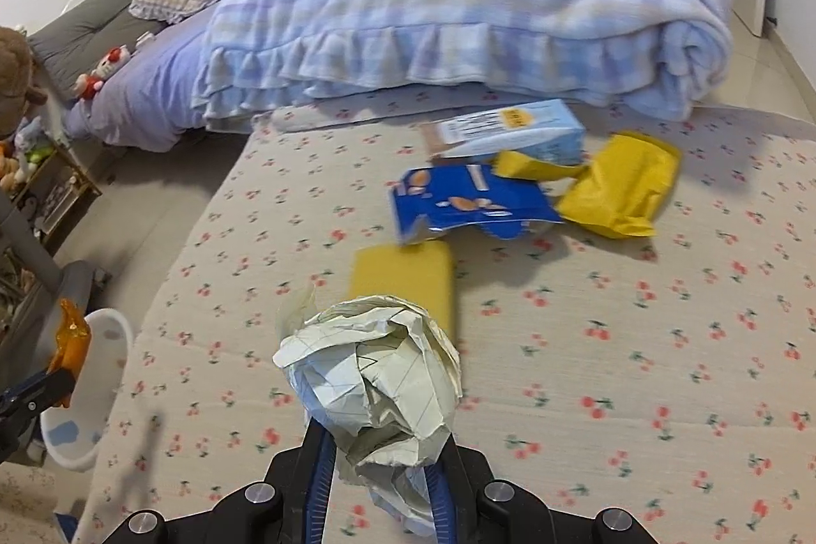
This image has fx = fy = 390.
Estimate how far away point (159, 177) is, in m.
1.159
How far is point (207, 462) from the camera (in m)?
0.240
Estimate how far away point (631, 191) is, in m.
0.219
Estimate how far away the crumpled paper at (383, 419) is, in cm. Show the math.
True size ≈ 3.9 cm
Endpoints: (337, 448), (461, 373)
Apparent size = √((461 - 337)² + (448 - 373)²) = 145 px
Distance = focal length · true size / apparent size = 390 · 3.9 / 145 = 10.5 cm
